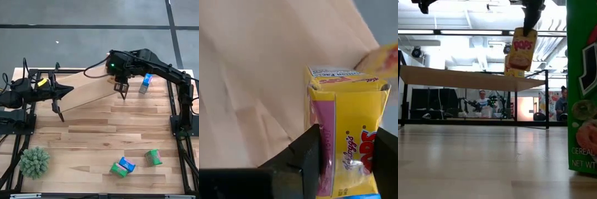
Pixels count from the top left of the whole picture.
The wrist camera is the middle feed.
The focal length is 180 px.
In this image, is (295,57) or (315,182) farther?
(295,57)

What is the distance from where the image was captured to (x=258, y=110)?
0.378m

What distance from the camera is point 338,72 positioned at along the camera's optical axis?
121 mm

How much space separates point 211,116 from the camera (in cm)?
36.1

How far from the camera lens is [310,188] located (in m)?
0.070

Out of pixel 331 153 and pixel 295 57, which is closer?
pixel 331 153

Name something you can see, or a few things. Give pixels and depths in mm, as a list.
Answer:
- plank [232,72]: 370 mm

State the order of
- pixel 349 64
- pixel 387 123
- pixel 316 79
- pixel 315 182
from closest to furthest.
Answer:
1. pixel 315 182
2. pixel 316 79
3. pixel 349 64
4. pixel 387 123

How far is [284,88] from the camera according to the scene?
0.240m

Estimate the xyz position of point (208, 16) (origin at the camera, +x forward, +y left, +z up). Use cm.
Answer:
(35.8, 16.1, 15.2)

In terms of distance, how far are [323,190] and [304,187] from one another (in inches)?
1.53

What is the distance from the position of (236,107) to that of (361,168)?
1.046 ft

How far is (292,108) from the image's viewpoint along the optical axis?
241mm

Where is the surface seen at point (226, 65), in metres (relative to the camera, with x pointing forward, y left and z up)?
(0.368, 0.134, 0.064)

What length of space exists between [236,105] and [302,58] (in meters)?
0.187

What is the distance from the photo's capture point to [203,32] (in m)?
0.360

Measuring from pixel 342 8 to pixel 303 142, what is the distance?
245 mm

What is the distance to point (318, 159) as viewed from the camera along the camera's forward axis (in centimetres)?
8.5
